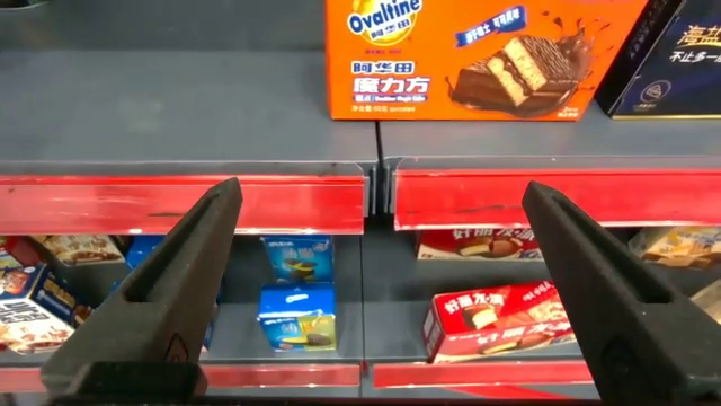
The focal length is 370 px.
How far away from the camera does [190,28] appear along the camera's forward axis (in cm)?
34.2

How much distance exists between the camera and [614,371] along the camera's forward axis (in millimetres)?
80

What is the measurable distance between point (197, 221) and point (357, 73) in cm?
16.3

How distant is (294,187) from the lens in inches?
9.33

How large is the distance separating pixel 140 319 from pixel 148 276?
1.3 centimetres

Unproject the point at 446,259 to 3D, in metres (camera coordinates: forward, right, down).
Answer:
(0.629, 0.150, 0.098)

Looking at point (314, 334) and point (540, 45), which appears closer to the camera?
point (540, 45)

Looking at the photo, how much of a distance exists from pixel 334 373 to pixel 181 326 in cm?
51.0

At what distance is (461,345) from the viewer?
48.5cm

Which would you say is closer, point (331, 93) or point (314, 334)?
point (331, 93)

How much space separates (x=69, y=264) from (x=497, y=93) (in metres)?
0.70

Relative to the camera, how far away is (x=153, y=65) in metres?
0.30

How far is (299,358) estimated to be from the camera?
0.53 meters

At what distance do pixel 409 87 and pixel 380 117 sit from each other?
2.9 centimetres

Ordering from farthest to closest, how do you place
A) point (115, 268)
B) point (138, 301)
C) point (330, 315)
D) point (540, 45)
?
1. point (115, 268)
2. point (330, 315)
3. point (540, 45)
4. point (138, 301)

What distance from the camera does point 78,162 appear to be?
235 millimetres

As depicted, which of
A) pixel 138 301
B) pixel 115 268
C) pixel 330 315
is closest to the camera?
pixel 138 301

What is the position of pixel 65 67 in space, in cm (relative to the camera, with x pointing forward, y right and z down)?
(30.4, -24.4, -11.3)

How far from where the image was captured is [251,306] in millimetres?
572

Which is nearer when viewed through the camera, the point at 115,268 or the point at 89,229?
the point at 89,229

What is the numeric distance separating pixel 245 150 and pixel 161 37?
179mm

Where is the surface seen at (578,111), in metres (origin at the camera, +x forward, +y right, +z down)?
(0.250, 0.150, -0.063)

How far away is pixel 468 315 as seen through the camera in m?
0.47
